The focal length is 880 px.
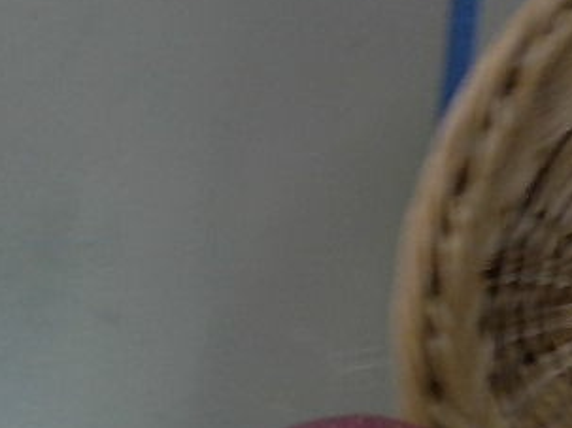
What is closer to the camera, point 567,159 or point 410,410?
point 410,410

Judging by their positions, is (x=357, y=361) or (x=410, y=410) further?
(x=357, y=361)

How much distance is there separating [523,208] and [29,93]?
0.164 metres

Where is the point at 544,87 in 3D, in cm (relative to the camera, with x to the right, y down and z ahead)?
(6.9, -3.4, 23.9)

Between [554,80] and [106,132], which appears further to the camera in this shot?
[106,132]

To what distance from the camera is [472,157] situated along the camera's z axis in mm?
226

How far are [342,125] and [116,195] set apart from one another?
0.078 metres

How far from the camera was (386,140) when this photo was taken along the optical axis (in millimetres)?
293

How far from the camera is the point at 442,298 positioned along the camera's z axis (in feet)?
0.730

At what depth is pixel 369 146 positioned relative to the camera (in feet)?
0.961

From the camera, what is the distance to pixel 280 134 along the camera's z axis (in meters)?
0.292

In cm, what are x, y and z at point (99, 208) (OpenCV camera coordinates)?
(-6.1, -0.2, 29.1)

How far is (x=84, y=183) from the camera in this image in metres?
0.290

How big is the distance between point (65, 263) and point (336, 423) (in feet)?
0.519

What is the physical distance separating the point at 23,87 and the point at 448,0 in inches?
5.54

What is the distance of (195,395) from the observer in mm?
290

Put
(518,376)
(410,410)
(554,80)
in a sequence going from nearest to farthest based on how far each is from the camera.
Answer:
(410,410)
(554,80)
(518,376)

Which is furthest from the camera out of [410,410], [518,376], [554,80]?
[518,376]

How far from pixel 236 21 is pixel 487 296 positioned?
121 mm

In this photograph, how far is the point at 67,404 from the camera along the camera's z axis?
0.947 feet

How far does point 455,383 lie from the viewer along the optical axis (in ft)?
0.733

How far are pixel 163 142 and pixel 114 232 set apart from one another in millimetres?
34

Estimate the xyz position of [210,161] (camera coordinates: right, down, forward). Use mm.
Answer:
(-25, -17, 292)
